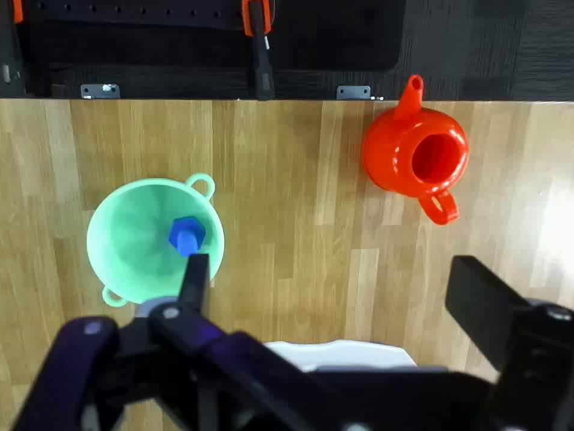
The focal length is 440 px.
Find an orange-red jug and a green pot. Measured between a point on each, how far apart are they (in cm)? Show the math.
Orange-red jug: pixel (415, 144), depth ≈ 47.8 cm
Green pot: pixel (137, 262), depth ≈ 57.3 cm
Difference in the image plane ≈ 35.6 cm
Depth difference = 57.3 - 47.8 = 9.5 cm
Distance = √(difference in the image plane² + depth difference²) = √(35.6² + 9.5²) = 36.8 cm
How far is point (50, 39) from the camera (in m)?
0.46
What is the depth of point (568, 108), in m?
0.58
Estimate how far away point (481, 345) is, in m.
0.14
